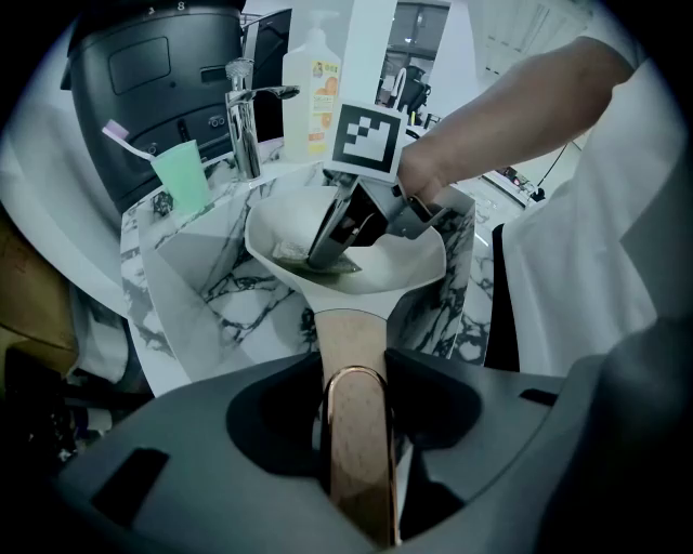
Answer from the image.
(1) Which is farther from the spot the photo was taken from, pixel (416, 176) or the handle near (350, 340)?
a) the handle near (350, 340)
b) pixel (416, 176)
Solution: b
(2) Which is farther from the spot the photo was taken from, pixel (290, 237) or pixel (442, 258)?
a) pixel (290, 237)
b) pixel (442, 258)
Solution: a
(3) What distance is the pan near (421, 256) from the camera at?
a) 278 mm
b) 167 mm
Solution: a
(4) I want the one farther from the camera, pixel (273, 153) or pixel (223, 176).
a) pixel (223, 176)
b) pixel (273, 153)
Solution: b
(5) Need depth of pixel (220, 245) from the camera.
a) 238 mm
b) 417 mm
Solution: a
(6) Give the depth of pixel (459, 205) relative to the camera.
a) 493 mm
b) 264 mm
Solution: b
(7) If you measured straight from the handle near (350, 340) to the pan near (421, 256) with a ruler, what would you get?
a) 438 mm
b) 1556 mm
c) 232 mm
d) 825 mm
Solution: c
